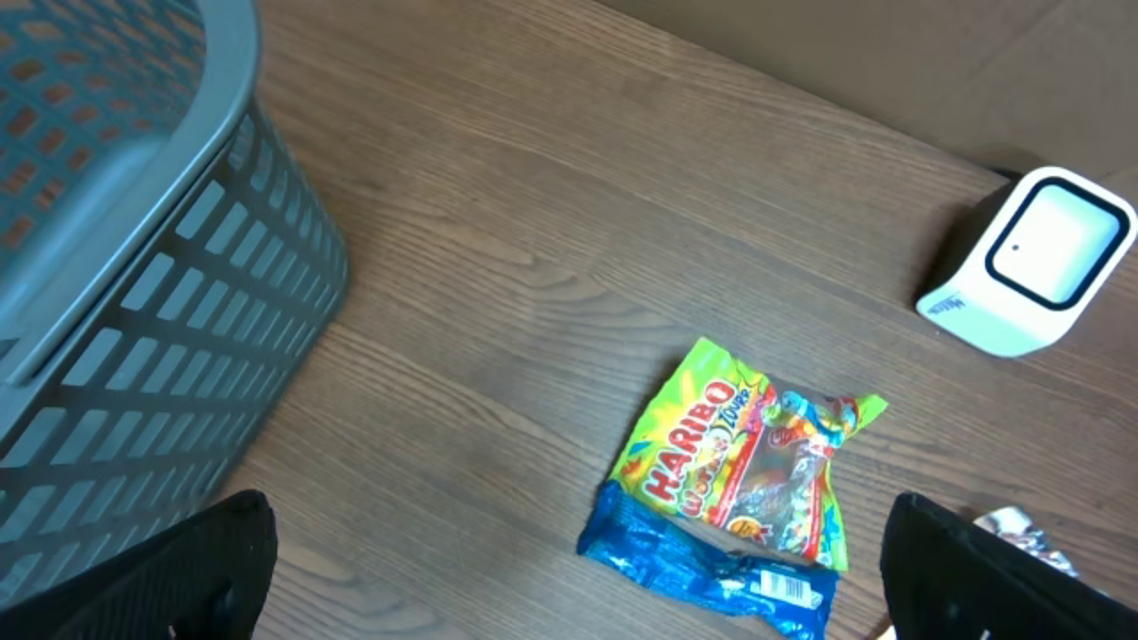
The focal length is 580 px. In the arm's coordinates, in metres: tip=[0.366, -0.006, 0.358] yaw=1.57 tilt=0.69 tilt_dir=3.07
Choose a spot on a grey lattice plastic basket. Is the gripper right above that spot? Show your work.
Grey lattice plastic basket: at (175, 267)
Going straight down, the gripper lands at: (540, 470)
Offset right in the picture ≈ -0.157 m
Offset up in the picture ≈ 0.086 m
Picture right, in the arm's axes = (cos(yaw), sin(yaw)) = (cos(1.57), sin(1.57)) = (0.001, 1.000)
Picture up, in the arm's axes = (-sin(yaw), cos(yaw)) = (-1.000, 0.001)
Move = offset right × picture right + offset up × picture up = -0.157 × (0.001, 1.000) + 0.086 × (-1.000, 0.001) = (-0.086, -0.157) m
Target = tip + move = (0.366, -0.006) + (-0.086, -0.157) = (0.280, -0.163) m
Distance to move = √((-0.086)² + (-0.157)²) = 0.179 m
Lined up (within 0.02 m)? 0.179 ≥ 0.02, so no
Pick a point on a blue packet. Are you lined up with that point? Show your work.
Blue packet: at (740, 585)
Going straight down, the gripper lands at: (540, 470)
Offset right in the picture ≈ 0.140 m
Offset up in the picture ≈ -0.076 m
Picture right, in the arm's axes = (cos(yaw), sin(yaw)) = (cos(1.57), sin(1.57)) = (0.001, 1.000)
Picture up, in the arm's axes = (-sin(yaw), cos(yaw)) = (-1.000, 0.001)
Move = offset right × picture right + offset up × picture up = 0.140 × (0.001, 1.000) + (-0.076) × (-1.000, 0.001) = (0.076, 0.140) m
Target = tip + move = (0.366, -0.006) + (0.076, 0.140) = (0.442, 0.134) m
Distance to move = √(0.076² + 0.140²) = 0.159 m
Lined up (within 0.02 m)? 0.159 ≥ 0.02, so no
